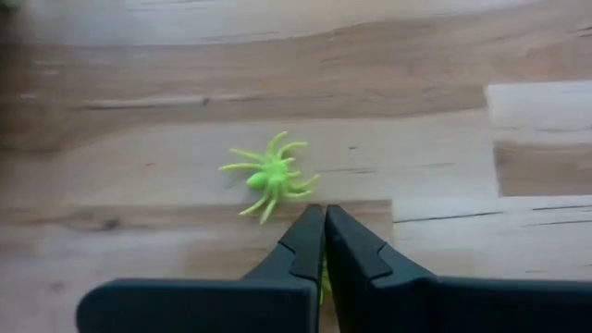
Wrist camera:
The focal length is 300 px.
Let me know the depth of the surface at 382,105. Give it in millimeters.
Maybe 116 mm.

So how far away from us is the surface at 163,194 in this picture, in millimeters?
116 mm or so.

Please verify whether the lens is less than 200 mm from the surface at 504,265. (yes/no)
yes

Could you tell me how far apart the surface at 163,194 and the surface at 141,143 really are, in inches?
Roughly 0.9 in.

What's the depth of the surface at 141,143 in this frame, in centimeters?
Its depth is about 12.0 cm.

